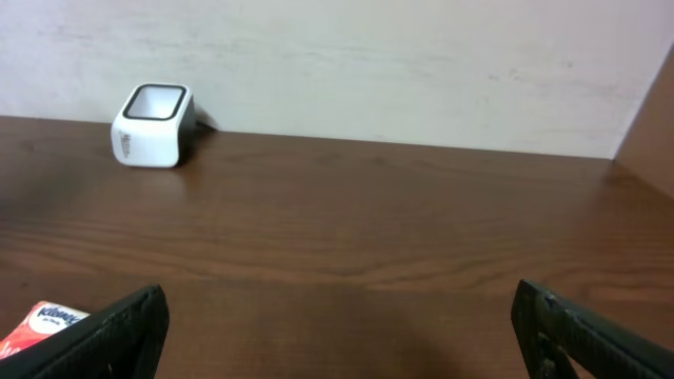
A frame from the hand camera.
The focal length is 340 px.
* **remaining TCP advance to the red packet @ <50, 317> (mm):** 102
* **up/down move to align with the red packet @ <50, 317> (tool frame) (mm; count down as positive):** 107
